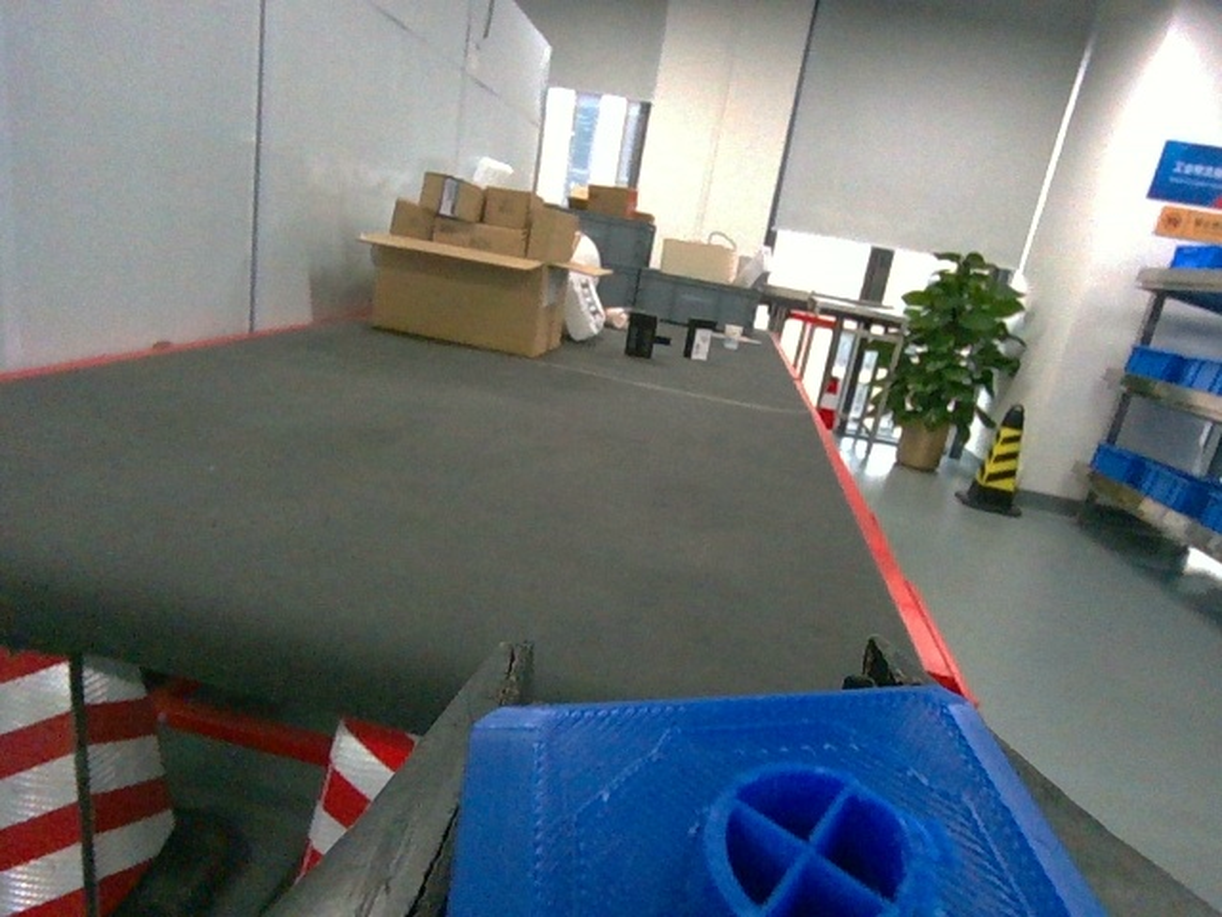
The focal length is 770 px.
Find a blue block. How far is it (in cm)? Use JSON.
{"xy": [871, 803], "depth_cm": 6.2}
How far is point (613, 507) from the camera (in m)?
1.030
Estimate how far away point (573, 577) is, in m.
0.801
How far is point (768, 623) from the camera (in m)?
0.776
